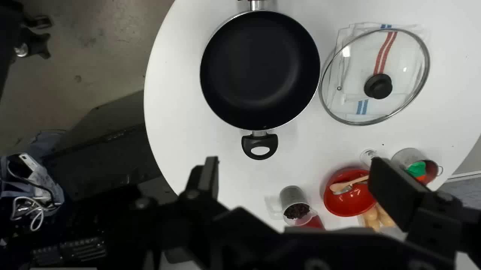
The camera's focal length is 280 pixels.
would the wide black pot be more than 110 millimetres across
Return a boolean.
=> True
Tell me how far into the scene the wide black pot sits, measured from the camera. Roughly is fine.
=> 660 millimetres
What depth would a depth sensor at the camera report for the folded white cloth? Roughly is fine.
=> 628 millimetres
